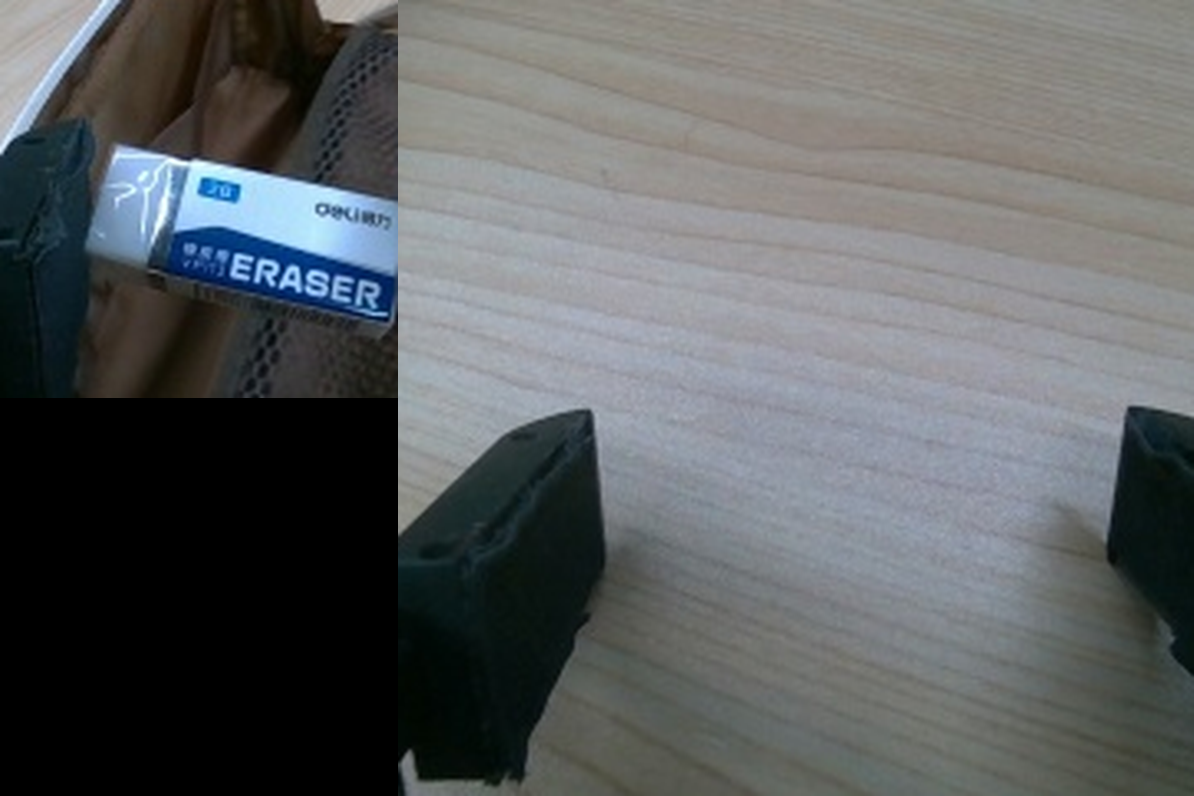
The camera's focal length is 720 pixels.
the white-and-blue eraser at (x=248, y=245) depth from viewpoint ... 96 millimetres
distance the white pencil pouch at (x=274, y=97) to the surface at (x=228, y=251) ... 198 millimetres
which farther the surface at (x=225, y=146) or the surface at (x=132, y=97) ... the surface at (x=225, y=146)
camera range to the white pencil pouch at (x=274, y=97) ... 285 millimetres
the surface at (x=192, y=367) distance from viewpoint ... 229 millimetres
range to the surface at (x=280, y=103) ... 285 millimetres
